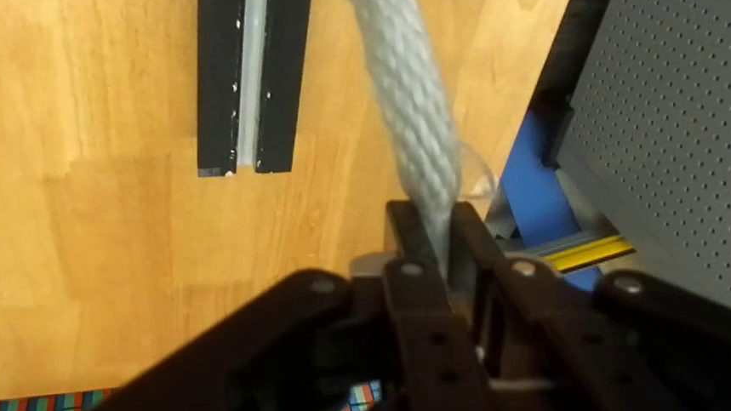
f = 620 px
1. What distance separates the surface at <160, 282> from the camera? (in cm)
around 56.4 cm
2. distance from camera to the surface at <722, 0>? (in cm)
around 97.5 cm
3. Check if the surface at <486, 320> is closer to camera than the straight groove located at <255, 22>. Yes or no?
yes
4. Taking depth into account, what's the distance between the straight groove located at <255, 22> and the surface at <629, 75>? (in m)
around 0.975 m
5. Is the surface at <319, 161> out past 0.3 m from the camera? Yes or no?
yes
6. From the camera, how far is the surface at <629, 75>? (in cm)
around 117.3 cm
